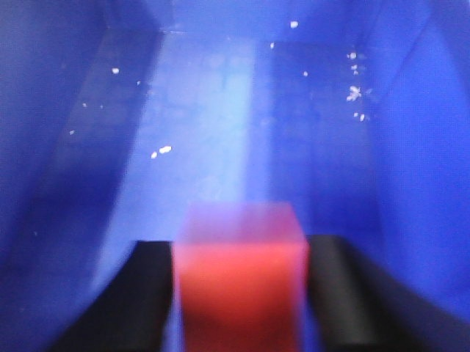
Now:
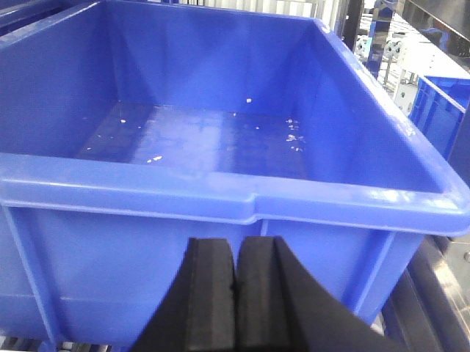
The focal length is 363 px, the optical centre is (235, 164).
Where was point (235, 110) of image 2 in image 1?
[273, 38]
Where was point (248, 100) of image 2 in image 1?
[293, 25]
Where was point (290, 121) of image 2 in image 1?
[353, 56]
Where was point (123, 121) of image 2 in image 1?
[115, 71]
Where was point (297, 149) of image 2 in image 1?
[362, 117]
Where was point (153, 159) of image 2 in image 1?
[159, 151]
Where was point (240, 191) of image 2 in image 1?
out of view
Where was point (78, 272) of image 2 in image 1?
out of view
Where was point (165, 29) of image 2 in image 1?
out of view
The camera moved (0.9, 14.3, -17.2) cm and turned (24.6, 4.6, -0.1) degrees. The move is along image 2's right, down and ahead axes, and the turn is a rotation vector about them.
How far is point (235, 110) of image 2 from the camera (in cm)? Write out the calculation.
In image 1: (273, 38)
Lens distortion: small
Without the rotation = (273, 38) rotated by (-24.6, -4.6, 0.1) degrees = (242, 199)
Parallax in y = 199 - 110 = 89 px
Pixels from centre = 199 - 164 = 35 px
Depth = (focal length * move down - pixels from centre * move ahead) / parallax = (363 * 14.3 - 35 * (-17.2)) / 89 = (5190.9 - (-602)) / 89 = 5792.9 / 89 = 65.1 cm
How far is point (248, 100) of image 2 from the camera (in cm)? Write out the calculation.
In image 1: (293, 25)
Lens distortion: small
Without the rotation = (293, 25) rotated by (-24.6, -4.6, 0.1) degrees = (260, 188)
Parallax in y = 188 - 100 = 88 px
Pixels from centre = 188 - 164 = 24 px
Depth = (focal length * move down - pixels from centre * move ahead) / parallax = (363 * 14.3 - 24 * (-17.2)) / 88 = (5190.9 - (-412.8)) / 88 = 5603.7 / 88 = 63.7 cm
